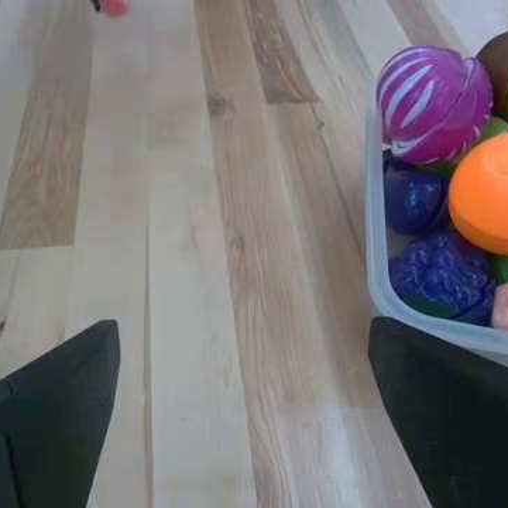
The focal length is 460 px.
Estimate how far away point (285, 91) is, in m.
0.344
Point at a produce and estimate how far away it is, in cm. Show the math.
Pixel: (433, 89)
Opposite edges: (434, 47), (434, 161)
Size in the image = 161 - 47 = 114 px
Actual size ≈ 5.3 cm
Distance = focal length · actual size / size in the image = 460 · 5.3 / 114 = 21.4 cm
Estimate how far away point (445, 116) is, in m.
0.208
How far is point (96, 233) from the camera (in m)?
0.270
